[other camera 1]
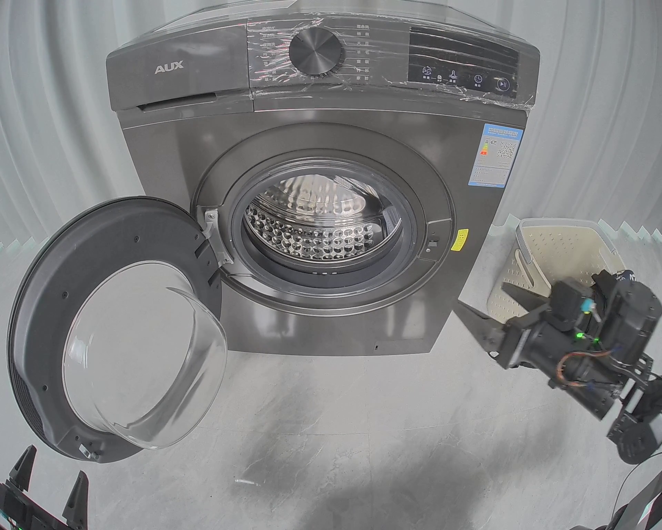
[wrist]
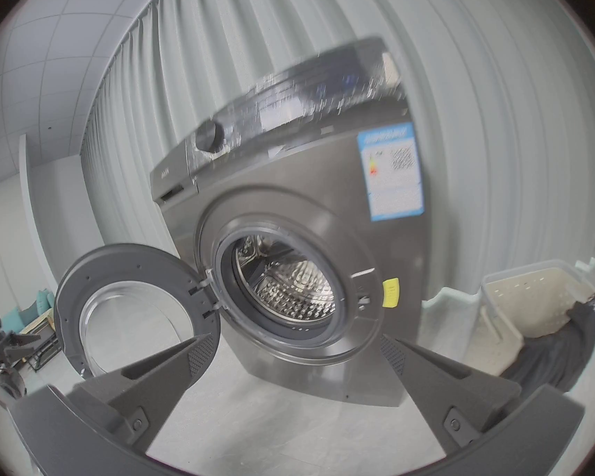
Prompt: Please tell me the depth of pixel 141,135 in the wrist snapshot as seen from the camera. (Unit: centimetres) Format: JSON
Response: {"result_cm": 102.6}

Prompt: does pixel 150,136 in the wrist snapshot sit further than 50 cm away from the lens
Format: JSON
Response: {"result": true}

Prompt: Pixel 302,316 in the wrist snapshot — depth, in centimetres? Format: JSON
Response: {"result_cm": 50.2}

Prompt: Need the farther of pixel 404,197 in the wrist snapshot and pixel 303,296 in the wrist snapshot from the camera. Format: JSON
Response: {"result": "pixel 303,296 in the wrist snapshot"}

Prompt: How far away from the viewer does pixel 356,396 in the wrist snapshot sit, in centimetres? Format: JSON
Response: {"result_cm": 41.0}

